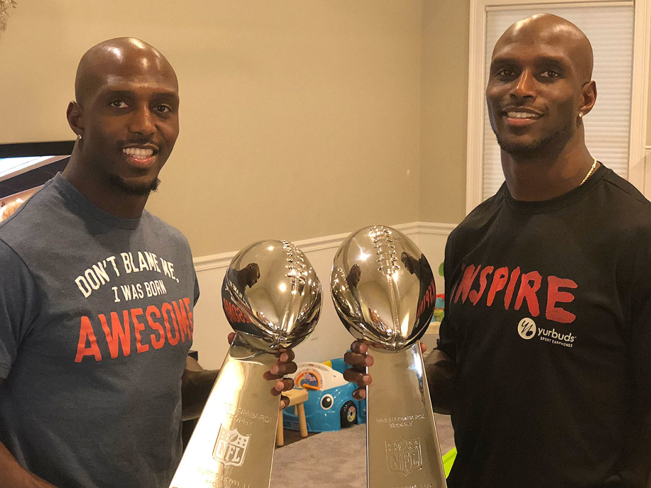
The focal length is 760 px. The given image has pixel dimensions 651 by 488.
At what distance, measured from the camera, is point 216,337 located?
3913 millimetres

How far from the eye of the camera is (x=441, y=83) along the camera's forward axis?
200 inches

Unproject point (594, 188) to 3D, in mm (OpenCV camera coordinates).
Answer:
(524, -108, 1493)

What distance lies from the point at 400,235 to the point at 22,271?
70cm

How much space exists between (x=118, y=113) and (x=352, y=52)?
3296 mm

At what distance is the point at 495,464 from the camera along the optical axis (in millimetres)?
1527

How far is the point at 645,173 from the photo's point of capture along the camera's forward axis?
4.50 meters

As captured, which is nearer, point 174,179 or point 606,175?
point 606,175

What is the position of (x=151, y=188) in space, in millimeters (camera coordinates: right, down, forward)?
(-372, -119, 1617)

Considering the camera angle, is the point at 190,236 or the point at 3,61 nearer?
the point at 3,61

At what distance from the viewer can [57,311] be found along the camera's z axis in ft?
4.62

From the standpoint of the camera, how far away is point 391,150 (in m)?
5.00

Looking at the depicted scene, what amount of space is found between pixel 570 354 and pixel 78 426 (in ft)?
3.08

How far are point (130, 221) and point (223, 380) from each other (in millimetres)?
402

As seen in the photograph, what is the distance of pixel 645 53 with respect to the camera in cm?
445

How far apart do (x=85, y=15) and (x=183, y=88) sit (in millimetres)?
576

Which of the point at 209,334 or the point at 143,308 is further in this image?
the point at 209,334

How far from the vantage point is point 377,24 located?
4783 mm

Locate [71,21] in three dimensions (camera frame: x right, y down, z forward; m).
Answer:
(-1.08, -0.94, 3.22)

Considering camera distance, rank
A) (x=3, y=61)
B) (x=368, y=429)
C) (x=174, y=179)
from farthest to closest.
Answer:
(x=174, y=179), (x=3, y=61), (x=368, y=429)

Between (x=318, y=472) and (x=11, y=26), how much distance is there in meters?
2.32

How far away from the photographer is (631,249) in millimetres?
1381

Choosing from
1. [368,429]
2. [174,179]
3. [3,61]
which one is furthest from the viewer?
[174,179]
